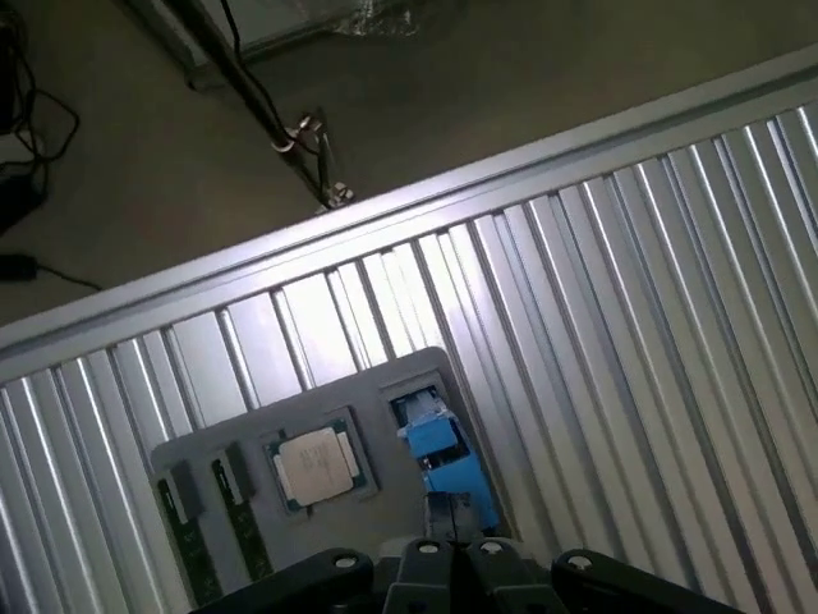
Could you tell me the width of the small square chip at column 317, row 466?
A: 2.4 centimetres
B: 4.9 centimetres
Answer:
B
